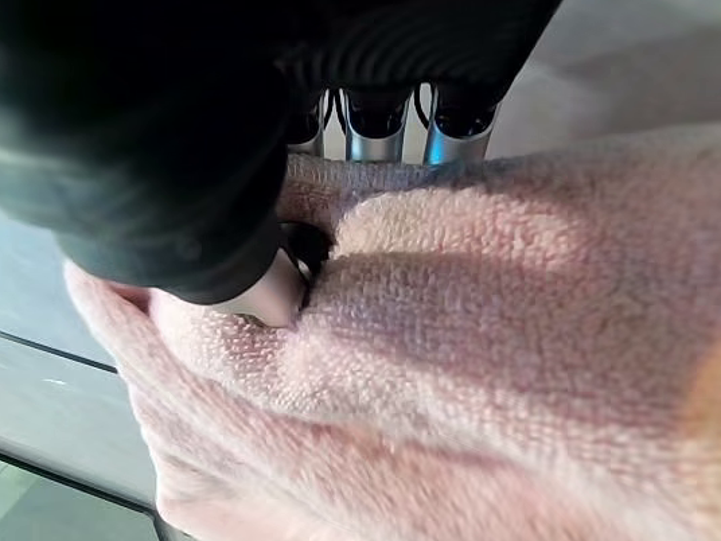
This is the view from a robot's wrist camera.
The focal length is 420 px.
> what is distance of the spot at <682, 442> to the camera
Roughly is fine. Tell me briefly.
Somewhere near 105 mm.
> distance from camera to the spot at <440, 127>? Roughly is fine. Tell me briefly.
Approximately 113 mm.
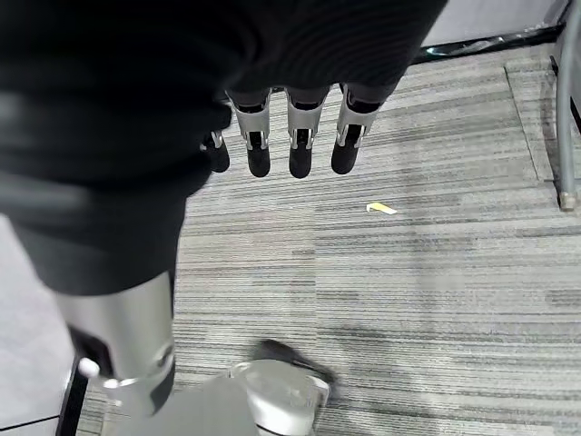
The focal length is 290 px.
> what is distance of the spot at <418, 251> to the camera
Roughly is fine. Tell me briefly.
Somewhere near 587 mm.
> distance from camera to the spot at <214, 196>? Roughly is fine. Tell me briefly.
Approximately 766 mm.
